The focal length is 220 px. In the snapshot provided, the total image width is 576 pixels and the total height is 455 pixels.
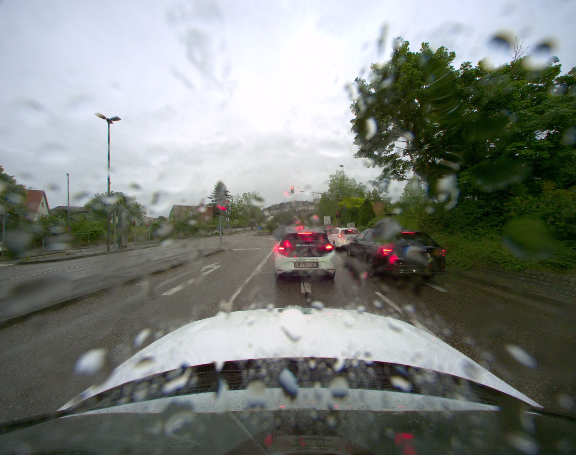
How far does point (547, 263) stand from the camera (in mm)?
5643

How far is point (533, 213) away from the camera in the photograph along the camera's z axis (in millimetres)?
6473

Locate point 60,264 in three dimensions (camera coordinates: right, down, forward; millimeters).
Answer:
(-11467, 1866, 10672)

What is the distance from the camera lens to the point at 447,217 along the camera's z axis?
10.6 metres

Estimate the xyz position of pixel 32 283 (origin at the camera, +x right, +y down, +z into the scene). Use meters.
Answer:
(-7.85, 1.70, 6.50)

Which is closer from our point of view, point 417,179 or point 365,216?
point 417,179

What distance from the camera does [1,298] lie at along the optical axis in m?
4.42

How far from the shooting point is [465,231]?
8705 mm

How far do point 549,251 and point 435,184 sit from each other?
6.77 meters

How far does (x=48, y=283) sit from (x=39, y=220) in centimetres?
4502

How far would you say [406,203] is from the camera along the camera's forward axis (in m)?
22.8

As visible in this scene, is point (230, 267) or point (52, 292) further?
point (230, 267)

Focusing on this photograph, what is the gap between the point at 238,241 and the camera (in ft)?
74.4

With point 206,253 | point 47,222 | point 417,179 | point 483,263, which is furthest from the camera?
point 47,222

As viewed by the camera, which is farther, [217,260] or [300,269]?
[217,260]

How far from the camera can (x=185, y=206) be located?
75424 mm

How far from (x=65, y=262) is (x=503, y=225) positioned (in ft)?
65.8

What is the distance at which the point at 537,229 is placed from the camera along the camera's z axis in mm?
6460

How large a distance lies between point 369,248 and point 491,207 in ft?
22.0

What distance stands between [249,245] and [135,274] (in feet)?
38.0

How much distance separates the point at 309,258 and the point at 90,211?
87.4m

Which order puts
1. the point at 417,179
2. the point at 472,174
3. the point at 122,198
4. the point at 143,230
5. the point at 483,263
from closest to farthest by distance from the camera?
the point at 483,263 < the point at 472,174 < the point at 417,179 < the point at 143,230 < the point at 122,198

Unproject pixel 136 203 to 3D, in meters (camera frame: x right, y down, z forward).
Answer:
(-49.91, -7.11, 69.28)
